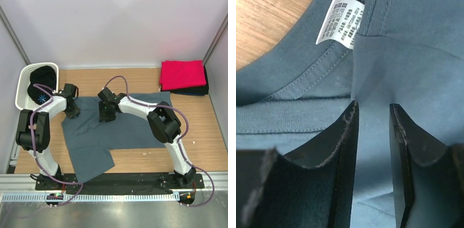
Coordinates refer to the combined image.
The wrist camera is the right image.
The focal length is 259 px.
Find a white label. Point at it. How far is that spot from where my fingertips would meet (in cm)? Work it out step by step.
Where the fingertips would meet: at (375, 108), depth ≈ 14.9 cm
White label: at (342, 19), depth ≈ 12.9 cm
Ahead = object depth - fingertip depth = 12.9 - 14.9 = -2.0 cm
Right of the fingertips ≈ -1.6 cm
Down from the fingertips ≈ -4.7 cm
Straight-line distance = sqrt(ahead^2 + right^2 + down^2) = sqrt((-2.0)^2 + (-1.6)^2 + (-4.7)^2) = 5.4 cm
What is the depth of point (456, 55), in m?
0.147
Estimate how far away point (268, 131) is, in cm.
15.7
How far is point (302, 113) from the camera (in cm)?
15.8
